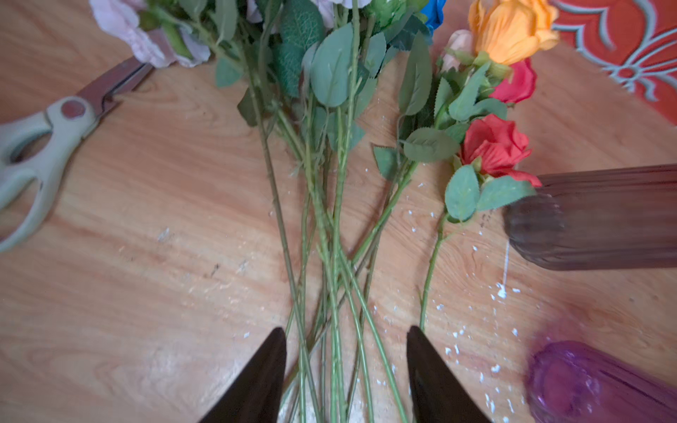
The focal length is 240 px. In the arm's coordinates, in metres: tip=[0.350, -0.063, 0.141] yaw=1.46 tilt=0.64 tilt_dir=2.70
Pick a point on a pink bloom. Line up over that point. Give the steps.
Pink bloom: pixel (116, 16)
Going straight down, the gripper lands at: (308, 281)
Error right in the image ~ -0.144 m
Error up in the image ~ 0.183 m
Image right, in the arm's axes = (cos(yaw), sin(yaw)) = (cos(1.46), sin(1.46)) = (0.111, 0.994)
Image up, in the arm's axes = (-sin(yaw), cos(yaw)) = (-0.994, 0.111)
Move = error right * image right + error up * image up = -0.144 * (0.111, 0.994) + 0.183 * (-0.994, 0.111) = (-0.198, -0.123) m
Goal = tip + move = (0.350, -0.063) + (-0.198, -0.123) = (0.152, -0.186) m
Distance to move = sqrt((-0.198)**2 + (-0.123)**2) = 0.233 m
Already lined up (within 0.02 m)? 0.233 >= 0.02, so no
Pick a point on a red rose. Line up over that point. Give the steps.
Red rose: pixel (494, 141)
Going straight down, the gripper lands at: (308, 281)
Error right in the image ~ 0.183 m
Error up in the image ~ 0.129 m
Image right, in the arm's axes = (cos(yaw), sin(yaw)) = (cos(1.46), sin(1.46)) = (0.111, 0.994)
Image up, in the arm's axes = (-sin(yaw), cos(yaw)) = (-0.994, 0.111)
Move = error right * image right + error up * image up = 0.183 * (0.111, 0.994) + 0.129 * (-0.994, 0.111) = (-0.108, 0.196) m
Goal = tip + move = (0.350, -0.063) + (-0.108, 0.196) = (0.242, 0.133) m
Distance to move = sqrt((-0.108)**2 + 0.196**2) = 0.224 m
Already lined up (within 0.02 m)? 0.224 >= 0.02, so no
